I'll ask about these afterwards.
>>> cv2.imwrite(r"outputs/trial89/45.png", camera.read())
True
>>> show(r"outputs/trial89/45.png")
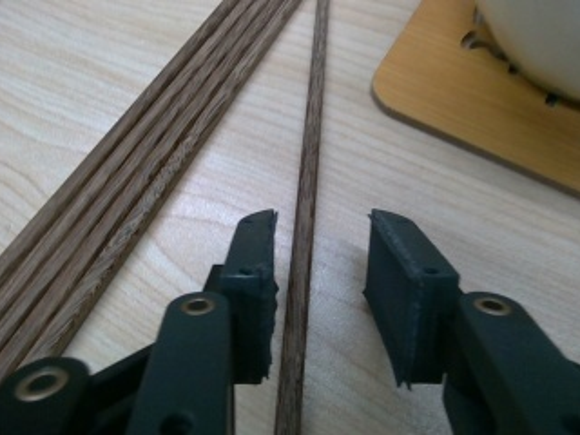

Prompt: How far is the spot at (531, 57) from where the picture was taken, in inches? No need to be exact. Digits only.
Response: 5

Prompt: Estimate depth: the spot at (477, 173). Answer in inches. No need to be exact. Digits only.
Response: 5

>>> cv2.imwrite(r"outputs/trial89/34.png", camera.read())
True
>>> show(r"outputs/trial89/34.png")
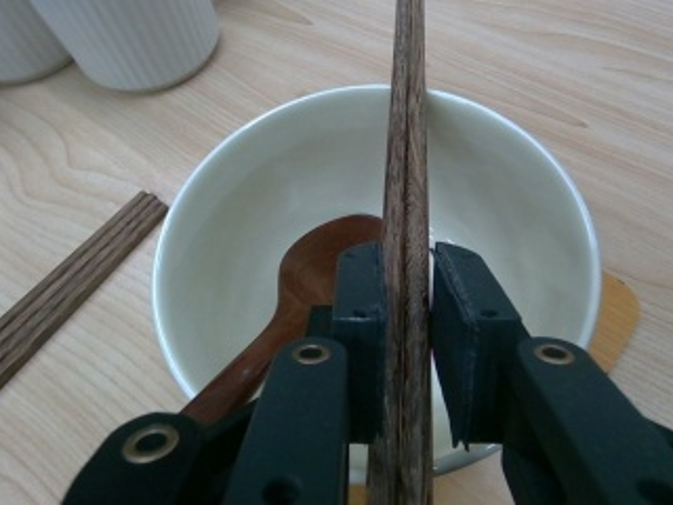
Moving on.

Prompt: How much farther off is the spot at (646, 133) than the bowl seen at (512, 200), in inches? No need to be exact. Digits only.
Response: 3

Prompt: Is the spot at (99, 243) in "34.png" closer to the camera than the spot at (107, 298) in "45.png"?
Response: no

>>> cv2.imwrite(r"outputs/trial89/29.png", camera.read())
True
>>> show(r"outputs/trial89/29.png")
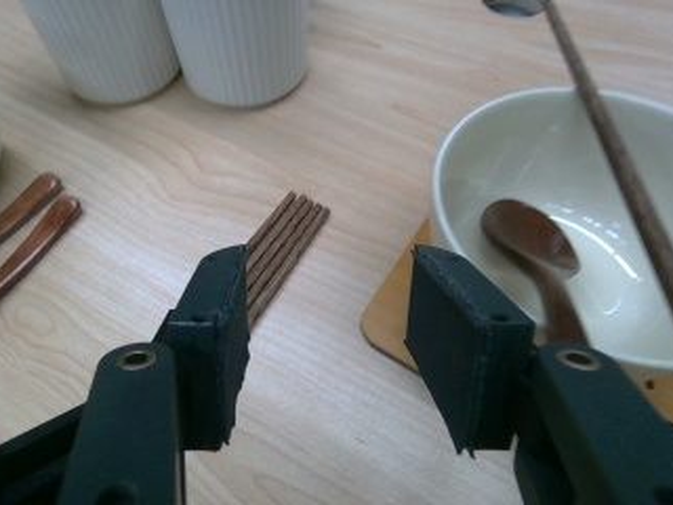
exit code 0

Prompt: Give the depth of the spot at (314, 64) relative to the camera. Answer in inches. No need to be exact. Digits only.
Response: 13

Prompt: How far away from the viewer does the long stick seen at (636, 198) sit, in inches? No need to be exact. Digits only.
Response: 8

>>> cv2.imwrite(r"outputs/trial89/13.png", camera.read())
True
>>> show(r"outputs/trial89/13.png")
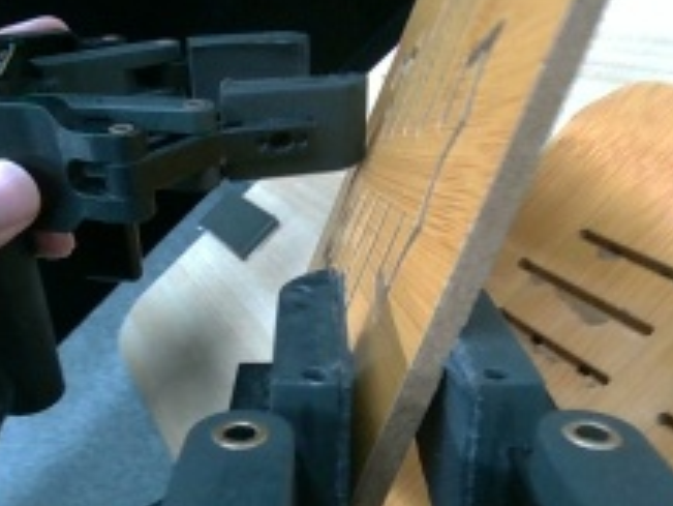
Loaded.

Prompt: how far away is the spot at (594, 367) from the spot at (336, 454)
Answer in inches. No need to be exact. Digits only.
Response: 4

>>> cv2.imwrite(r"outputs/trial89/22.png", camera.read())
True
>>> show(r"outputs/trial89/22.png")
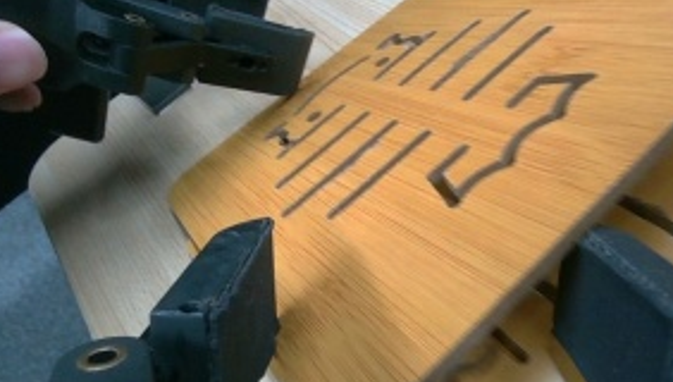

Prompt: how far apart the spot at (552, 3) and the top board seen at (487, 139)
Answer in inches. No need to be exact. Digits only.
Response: 2

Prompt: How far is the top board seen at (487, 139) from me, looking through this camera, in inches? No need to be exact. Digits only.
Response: 5

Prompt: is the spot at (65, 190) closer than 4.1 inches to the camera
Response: no

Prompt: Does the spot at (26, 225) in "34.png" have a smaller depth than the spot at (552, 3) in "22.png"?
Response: no

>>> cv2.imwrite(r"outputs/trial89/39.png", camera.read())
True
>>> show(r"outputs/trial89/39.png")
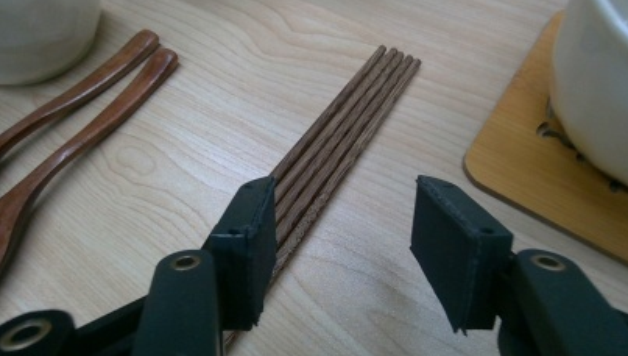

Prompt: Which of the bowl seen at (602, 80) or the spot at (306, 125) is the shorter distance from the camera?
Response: bowl seen at (602, 80)

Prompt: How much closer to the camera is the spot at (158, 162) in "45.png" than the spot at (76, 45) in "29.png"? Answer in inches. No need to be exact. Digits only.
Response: 5

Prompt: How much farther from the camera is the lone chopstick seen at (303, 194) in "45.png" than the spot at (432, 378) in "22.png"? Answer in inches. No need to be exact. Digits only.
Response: 2

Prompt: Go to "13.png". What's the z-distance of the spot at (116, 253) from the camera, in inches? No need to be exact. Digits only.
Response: 7

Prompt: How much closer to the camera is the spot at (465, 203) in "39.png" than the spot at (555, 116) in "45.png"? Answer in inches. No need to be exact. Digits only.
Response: 2

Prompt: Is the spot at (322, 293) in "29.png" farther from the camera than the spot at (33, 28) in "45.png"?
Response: yes

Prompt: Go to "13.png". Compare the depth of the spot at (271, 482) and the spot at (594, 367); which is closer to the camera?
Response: spot at (271, 482)

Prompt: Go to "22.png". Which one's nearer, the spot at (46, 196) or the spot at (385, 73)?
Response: spot at (385, 73)

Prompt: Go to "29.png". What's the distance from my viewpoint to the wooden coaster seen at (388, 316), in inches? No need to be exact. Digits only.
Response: 8

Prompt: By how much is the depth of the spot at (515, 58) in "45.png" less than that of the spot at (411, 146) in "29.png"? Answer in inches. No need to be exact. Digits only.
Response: 6

